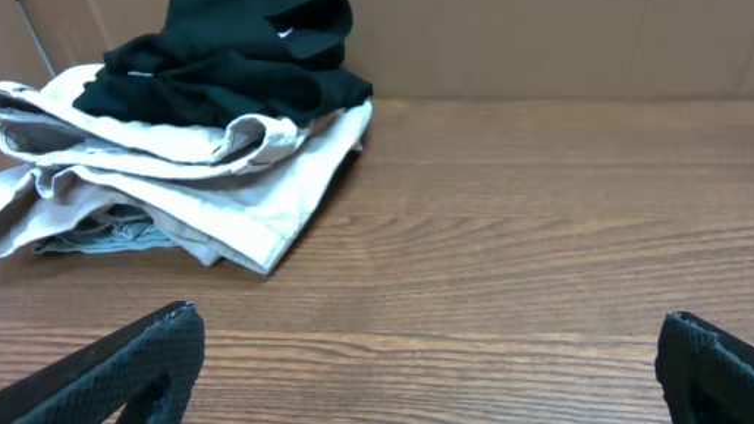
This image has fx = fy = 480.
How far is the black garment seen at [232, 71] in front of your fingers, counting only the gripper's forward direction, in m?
Approx. 0.279 m.
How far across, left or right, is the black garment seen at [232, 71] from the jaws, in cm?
Left by 15.2 cm.
